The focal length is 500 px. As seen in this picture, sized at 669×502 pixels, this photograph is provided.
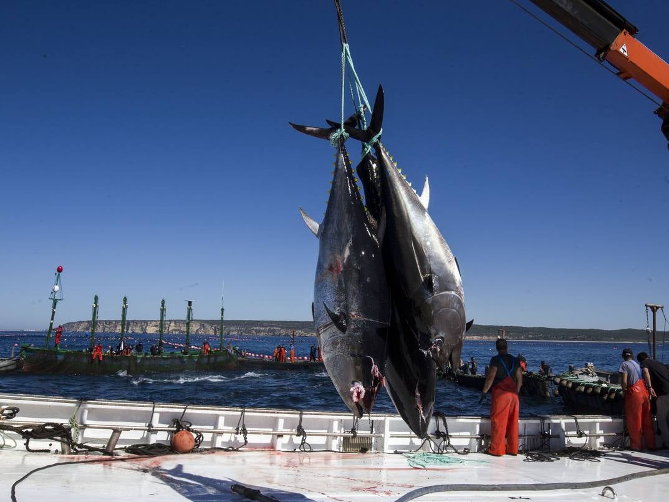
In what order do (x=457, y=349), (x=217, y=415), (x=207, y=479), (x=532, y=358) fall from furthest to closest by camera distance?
(x=532, y=358) → (x=217, y=415) → (x=207, y=479) → (x=457, y=349)

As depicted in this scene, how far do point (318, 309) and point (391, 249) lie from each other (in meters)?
0.61

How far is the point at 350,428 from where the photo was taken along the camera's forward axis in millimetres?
7111

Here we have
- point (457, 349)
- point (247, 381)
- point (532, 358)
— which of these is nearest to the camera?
point (457, 349)

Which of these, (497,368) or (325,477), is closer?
(325,477)

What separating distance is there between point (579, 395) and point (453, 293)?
82.5 feet

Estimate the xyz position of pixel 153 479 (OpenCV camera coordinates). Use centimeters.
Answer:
(-176, 223, 494)

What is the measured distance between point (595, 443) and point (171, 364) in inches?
1328

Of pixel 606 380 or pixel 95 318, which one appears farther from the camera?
pixel 95 318

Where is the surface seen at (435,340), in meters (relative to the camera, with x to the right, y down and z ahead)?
(0.58, 0.52, 2.84)

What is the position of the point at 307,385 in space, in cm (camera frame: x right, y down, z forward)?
(-168, 841, 3109)

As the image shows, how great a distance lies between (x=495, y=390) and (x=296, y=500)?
369 centimetres

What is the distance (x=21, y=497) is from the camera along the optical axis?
405cm

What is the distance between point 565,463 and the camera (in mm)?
6539

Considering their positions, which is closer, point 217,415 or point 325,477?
point 325,477

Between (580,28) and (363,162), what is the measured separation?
132 inches

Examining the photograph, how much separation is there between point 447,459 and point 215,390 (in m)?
23.1

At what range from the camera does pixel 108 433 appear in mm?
6577

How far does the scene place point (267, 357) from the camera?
52.2 m

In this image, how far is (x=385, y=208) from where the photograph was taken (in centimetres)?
327

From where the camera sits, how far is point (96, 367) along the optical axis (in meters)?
33.8

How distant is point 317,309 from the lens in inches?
120

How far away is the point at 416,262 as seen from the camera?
10.1 ft
